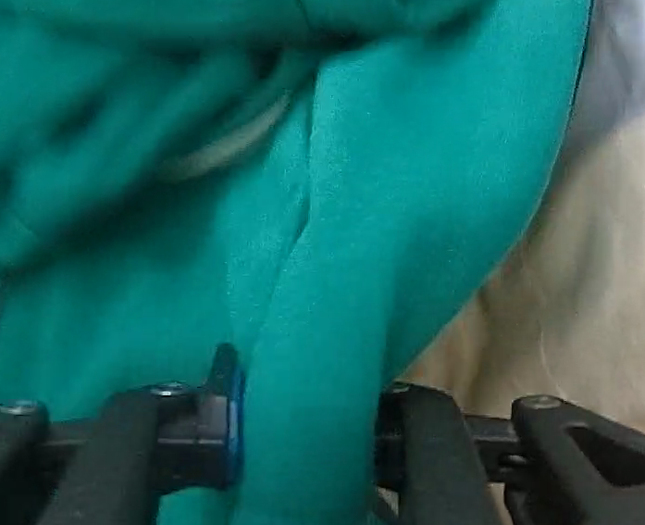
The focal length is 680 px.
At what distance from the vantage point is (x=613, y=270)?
203 millimetres

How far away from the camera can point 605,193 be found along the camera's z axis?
0.21 m

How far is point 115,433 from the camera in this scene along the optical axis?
83mm

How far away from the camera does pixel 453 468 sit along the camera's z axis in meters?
0.08

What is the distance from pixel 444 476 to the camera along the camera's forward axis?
75mm

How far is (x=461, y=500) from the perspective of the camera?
2.73 inches

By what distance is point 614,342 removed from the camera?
0.20 metres
